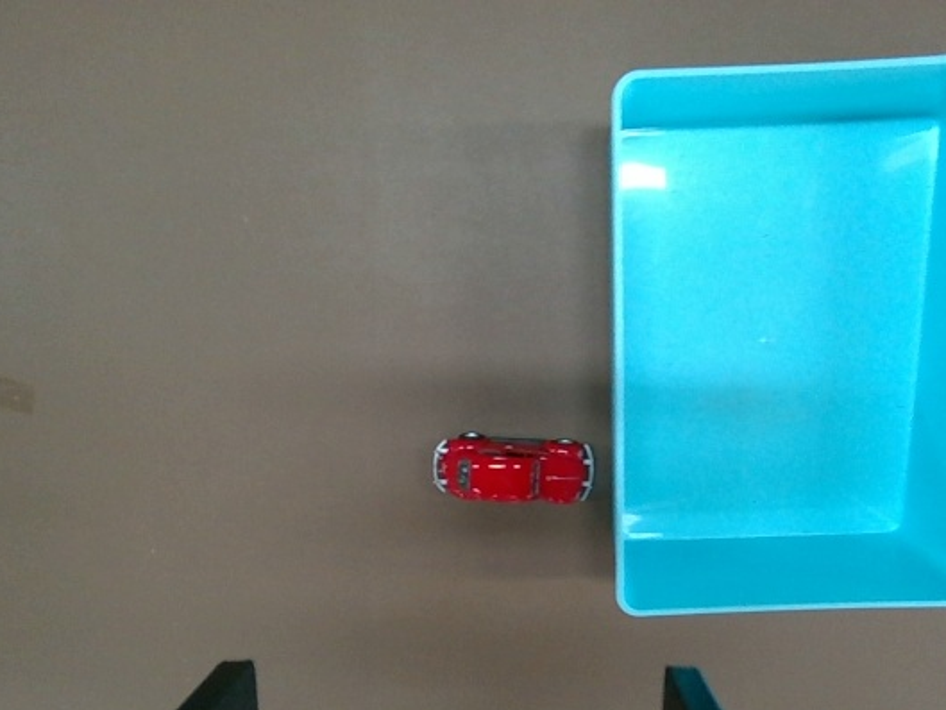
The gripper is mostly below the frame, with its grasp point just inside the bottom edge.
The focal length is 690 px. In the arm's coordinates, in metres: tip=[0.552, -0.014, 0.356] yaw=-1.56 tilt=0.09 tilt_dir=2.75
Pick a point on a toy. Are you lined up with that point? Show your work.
Toy: pixel (478, 465)
Spot straight below the gripper: (510, 416)
Offset right in the image ≈ -0.021 m
Offset up in the image ≈ -0.028 m
Image right, in the arm's axes = (cos(yaw), sin(yaw)) = (cos(-1.56), sin(-1.56)) = (0.011, -1.000)
Image up, in the arm's axes = (-sin(yaw), cos(yaw)) = (1.000, 0.011)
Move = offset right × image right + offset up × image up = -0.021 × (0.011, -1.000) + (-0.028) × (1.000, 0.011) = (-0.028, 0.021) m
Target = tip + move = (0.552, -0.014) + (-0.028, 0.021) = (0.524, 0.007) m
Distance to move = √((-0.028)² + 0.021²) = 0.035 m
Lined up (within 0.02 m)? 0.035 ≥ 0.02, so no
